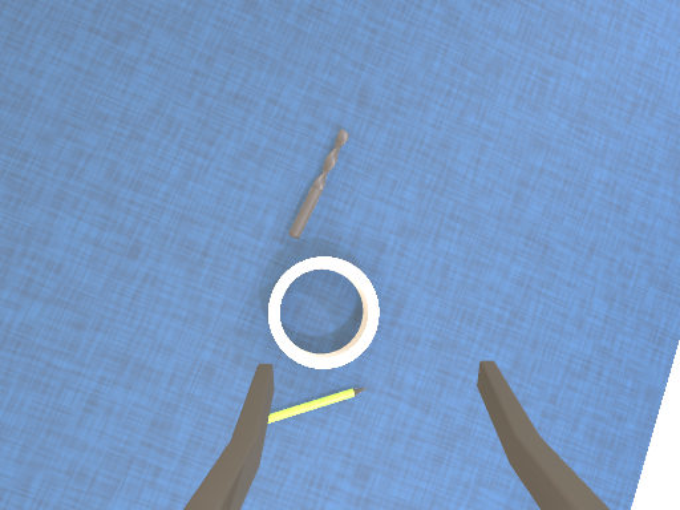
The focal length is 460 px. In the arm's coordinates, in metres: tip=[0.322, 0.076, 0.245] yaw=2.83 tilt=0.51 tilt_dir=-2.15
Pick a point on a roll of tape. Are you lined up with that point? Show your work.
Roll of tape: at (356, 340)
Spot straight below the gripper: (308, 321)
Gap right in the image ≈ 0.040 m
Gap up in the image ≈ -0.017 m
Image right, in the arm's axes = (cos(yaw), sin(yaw)) = (cos(2.83), sin(2.83)) = (-0.952, 0.307)
Image up, in the arm's axes = (-sin(yaw), cos(yaw)) = (-0.307, -0.952)
Move = gap right * image right + gap up * image up = 0.040 * (-0.952, 0.307) + (-0.017) * (-0.307, -0.952) = (-0.033, 0.028) m
Goal = tip + move = (0.322, 0.076) + (-0.033, 0.028) = (0.289, 0.104) m
Distance to move = sqrt((-0.033)^2 + 0.028^2) = 0.043 m
Lined up (within 0.02 m)? 0.043 >= 0.02, so no
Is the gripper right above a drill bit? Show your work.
Drill bit: at (318, 187)
Spot straight below the gripper: (308, 321)
Gap right in the image ≈ 0.010 m
Gap up in the image ≈ 0.120 m
Image right, in the arm's axes = (cos(yaw), sin(yaw)) = (cos(2.83), sin(2.83)) = (-0.952, 0.307)
Image up, in the arm's axes = (-sin(yaw), cos(yaw)) = (-0.307, -0.952)
Move = gap right * image right + gap up * image up = 0.010 * (-0.952, 0.307) + 0.120 * (-0.307, -0.952) = (-0.046, -0.111) m
Goal = tip + move = (0.322, 0.076) + (-0.046, -0.111) = (0.276, -0.035) m
Distance to move = sqrt((-0.046)^2 + (-0.111)^2) = 0.120 m
Lined up (within 0.02 m)? 0.120 >= 0.02, so no
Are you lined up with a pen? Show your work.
Pen: at (314, 404)
Spot straight below the gripper: (308, 321)
Gap right in the image ≈ 0.003 m
Gap up in the image ≈ -0.072 m
Image right, in the arm's axes = (cos(yaw), sin(yaw)) = (cos(2.83), sin(2.83)) = (-0.952, 0.307)
Image up, in the arm's axes = (-sin(yaw), cos(yaw)) = (-0.307, -0.952)
Move = gap right * image right + gap up * image up = 0.003 * (-0.952, 0.307) + (-0.072) * (-0.307, -0.952) = (0.019, 0.069) m
Goal = tip + move = (0.322, 0.076) + (0.019, 0.069) = (0.341, 0.145) m
Distance to move = sqrt(0.019^2 + 0.069^2) = 0.072 m
Lined up (within 0.02 m)? 0.072 >= 0.02, so no
